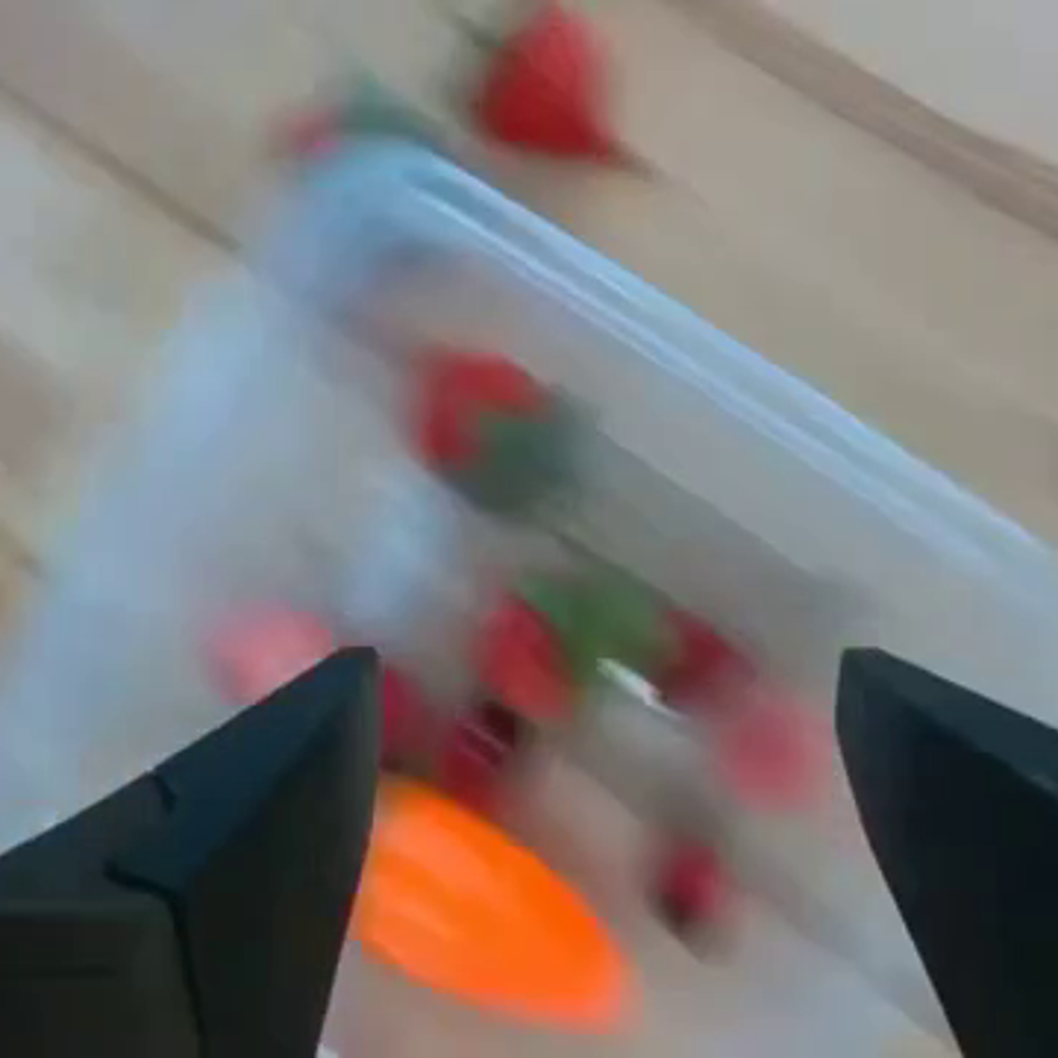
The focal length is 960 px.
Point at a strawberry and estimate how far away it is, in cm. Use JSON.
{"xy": [539, 101], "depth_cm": 22.1}
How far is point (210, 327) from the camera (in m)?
0.25
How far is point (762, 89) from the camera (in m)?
0.23
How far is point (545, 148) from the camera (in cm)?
23.4
